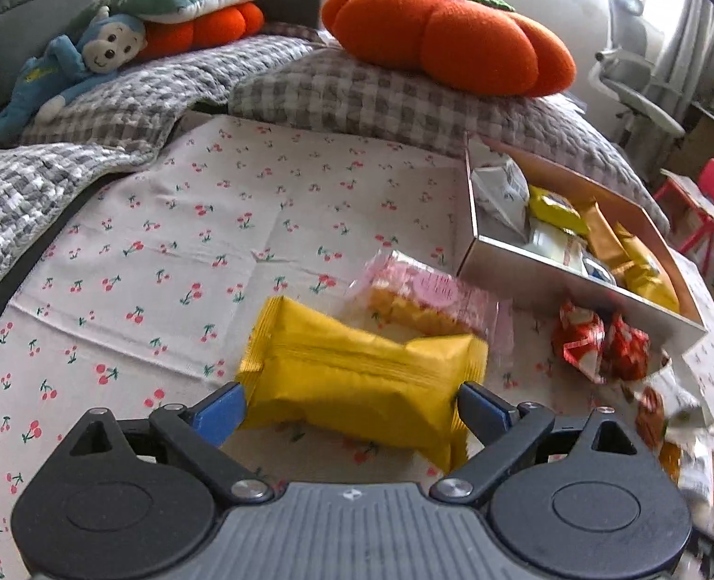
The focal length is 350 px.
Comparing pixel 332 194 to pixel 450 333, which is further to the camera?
pixel 332 194

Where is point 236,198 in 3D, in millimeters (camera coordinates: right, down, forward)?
(-103, -80, 281)

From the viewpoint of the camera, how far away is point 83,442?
6.4 centimetres

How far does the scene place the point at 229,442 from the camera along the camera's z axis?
15.0 centimetres

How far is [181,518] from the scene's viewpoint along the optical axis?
0.044 meters

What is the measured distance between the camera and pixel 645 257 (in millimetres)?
244

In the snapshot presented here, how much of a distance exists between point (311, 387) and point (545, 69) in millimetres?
439

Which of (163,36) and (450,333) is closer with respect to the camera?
(450,333)

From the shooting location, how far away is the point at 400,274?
0.205 m

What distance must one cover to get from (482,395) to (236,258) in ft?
0.602

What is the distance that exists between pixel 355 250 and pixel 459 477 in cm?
20.2

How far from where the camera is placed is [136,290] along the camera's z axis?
20.2cm

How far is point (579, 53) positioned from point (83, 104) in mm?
2402

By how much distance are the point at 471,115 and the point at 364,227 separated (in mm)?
222

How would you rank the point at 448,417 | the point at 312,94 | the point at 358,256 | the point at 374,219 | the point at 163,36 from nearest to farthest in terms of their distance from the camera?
the point at 448,417
the point at 358,256
the point at 374,219
the point at 312,94
the point at 163,36

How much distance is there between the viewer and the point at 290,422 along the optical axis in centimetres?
16.2

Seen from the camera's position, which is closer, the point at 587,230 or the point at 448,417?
the point at 448,417

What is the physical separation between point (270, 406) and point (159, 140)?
31.2 centimetres

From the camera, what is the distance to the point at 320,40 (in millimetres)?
617

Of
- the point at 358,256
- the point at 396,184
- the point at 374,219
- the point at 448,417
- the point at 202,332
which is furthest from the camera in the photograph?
the point at 396,184

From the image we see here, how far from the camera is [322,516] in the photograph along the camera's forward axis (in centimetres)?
4.9

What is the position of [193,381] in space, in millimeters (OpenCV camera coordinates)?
(-88, 49, 168)

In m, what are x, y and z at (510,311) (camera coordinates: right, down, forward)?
(0.096, 0.012, 0.202)
